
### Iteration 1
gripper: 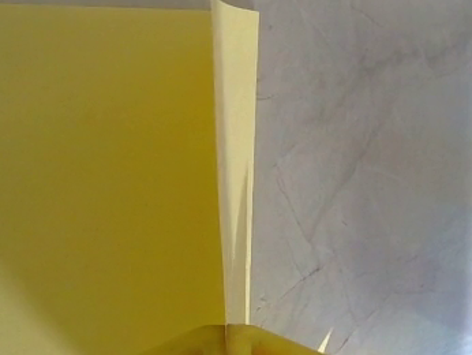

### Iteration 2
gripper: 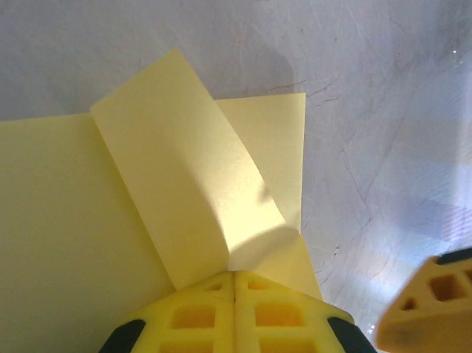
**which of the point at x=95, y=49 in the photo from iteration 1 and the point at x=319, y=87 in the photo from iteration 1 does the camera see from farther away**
the point at x=319, y=87 in the photo from iteration 1

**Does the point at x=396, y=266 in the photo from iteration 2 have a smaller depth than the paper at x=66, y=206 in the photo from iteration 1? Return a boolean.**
false

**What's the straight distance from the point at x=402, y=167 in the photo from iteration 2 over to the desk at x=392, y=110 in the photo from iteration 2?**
about 1.8 inches

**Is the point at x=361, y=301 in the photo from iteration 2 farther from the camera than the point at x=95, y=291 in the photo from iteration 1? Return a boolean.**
true

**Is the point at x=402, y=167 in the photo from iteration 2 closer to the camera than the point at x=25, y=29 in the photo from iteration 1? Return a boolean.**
false

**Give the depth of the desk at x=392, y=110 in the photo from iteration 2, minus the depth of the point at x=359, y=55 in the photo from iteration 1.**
-2.0 inches

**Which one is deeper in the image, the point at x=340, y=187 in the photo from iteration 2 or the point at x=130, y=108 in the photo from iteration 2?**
the point at x=340, y=187 in the photo from iteration 2

